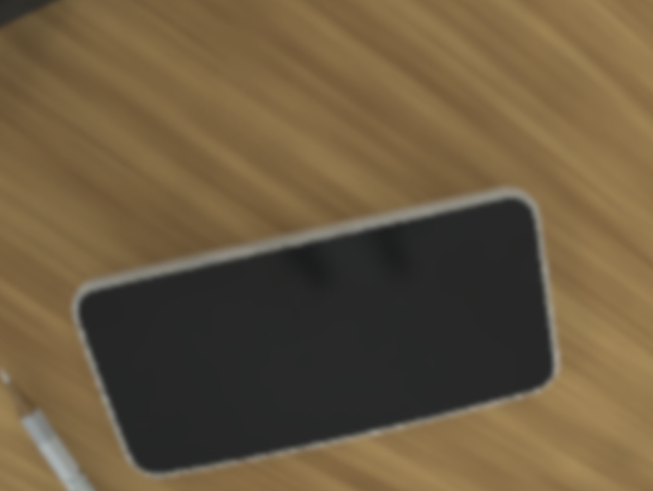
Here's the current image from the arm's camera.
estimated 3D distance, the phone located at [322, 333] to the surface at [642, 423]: 0.123 m.
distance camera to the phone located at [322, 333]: 0.222 m.
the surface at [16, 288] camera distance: 0.223 m.
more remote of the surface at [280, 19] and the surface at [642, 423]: The surface at [642, 423].
